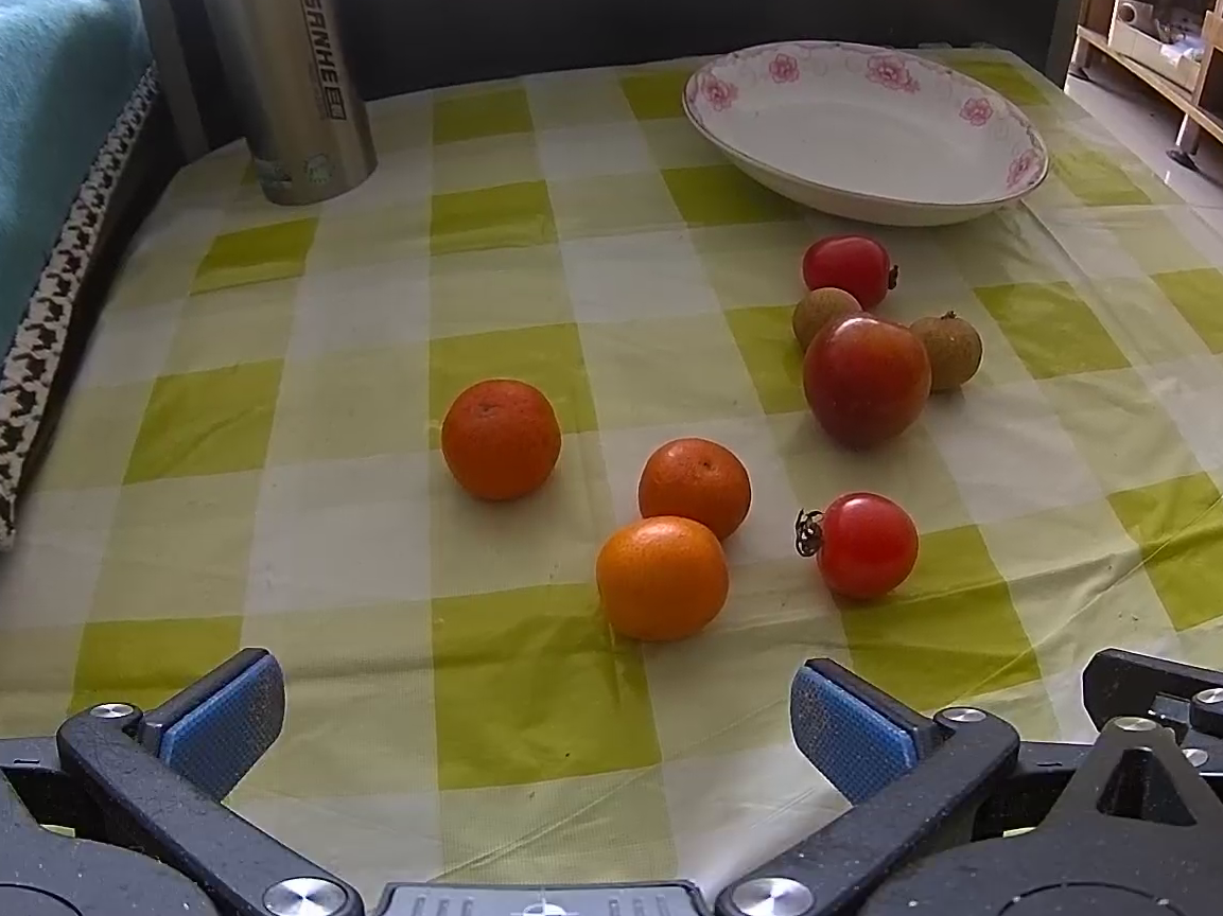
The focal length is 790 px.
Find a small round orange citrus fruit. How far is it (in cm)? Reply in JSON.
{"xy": [660, 567], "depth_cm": 18.9}
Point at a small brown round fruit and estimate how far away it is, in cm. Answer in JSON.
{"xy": [948, 337], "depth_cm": 23.8}
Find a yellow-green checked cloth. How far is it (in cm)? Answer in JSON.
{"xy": [1155, 467], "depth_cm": 21.8}
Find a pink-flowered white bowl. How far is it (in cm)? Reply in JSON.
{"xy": [884, 136], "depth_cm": 35.6}
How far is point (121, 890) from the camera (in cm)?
5.6
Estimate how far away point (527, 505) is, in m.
0.235
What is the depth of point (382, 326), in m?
0.295
